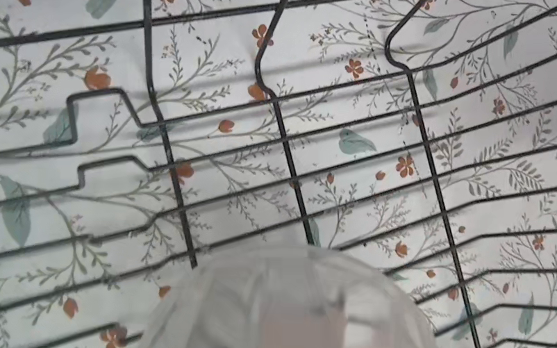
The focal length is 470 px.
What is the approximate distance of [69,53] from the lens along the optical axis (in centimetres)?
29.8

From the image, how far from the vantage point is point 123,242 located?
29.5cm

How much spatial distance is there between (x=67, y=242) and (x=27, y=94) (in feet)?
0.287

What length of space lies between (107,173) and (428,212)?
0.784 feet

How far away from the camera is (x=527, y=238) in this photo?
1.301 ft

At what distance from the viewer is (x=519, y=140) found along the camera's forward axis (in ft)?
1.329

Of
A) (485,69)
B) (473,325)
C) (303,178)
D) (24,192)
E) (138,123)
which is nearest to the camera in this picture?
(24,192)

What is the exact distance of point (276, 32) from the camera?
13.52 inches

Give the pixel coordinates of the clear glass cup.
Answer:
(294, 330)

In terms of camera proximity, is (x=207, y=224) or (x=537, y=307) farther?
(x=537, y=307)

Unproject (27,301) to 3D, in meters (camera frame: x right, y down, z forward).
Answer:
(-0.147, 0.070, 0.275)

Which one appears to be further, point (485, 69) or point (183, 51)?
point (485, 69)

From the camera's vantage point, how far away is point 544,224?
15.90 inches

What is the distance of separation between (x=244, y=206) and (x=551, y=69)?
0.315 metres

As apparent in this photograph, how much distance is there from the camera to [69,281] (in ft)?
0.930

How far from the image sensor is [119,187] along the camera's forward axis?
0.976 ft

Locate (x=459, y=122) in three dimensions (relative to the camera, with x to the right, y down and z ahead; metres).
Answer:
(0.150, -0.040, 0.387)

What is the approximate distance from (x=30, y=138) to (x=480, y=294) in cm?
34.4
